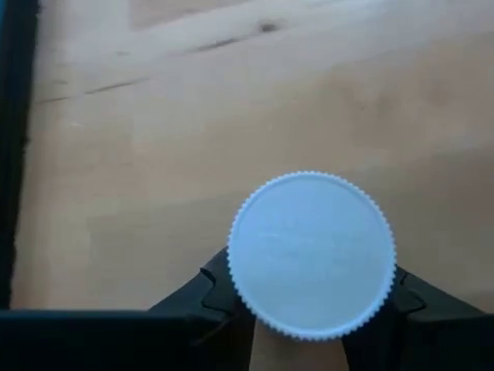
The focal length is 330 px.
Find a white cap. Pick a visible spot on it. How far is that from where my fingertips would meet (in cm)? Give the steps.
Where the fingertips would meet: at (298, 246), depth ~ 11.0 cm
White cap: at (312, 248), depth ~ 5.9 cm
Forward = object depth - fingertip depth = 5.9 - 11.0 = -5.1 cm
Right of the fingertips ~ -0.2 cm
Down from the fingertips ~ -0.8 cm
Total distance = sqrt(forward**2 + right**2 + down**2) = sqrt((-5.1)**2 + (-0.2)**2 + (-0.8)**2) = 5.2 cm
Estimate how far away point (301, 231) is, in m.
0.06
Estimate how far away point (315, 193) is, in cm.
6.4
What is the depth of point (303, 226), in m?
0.06
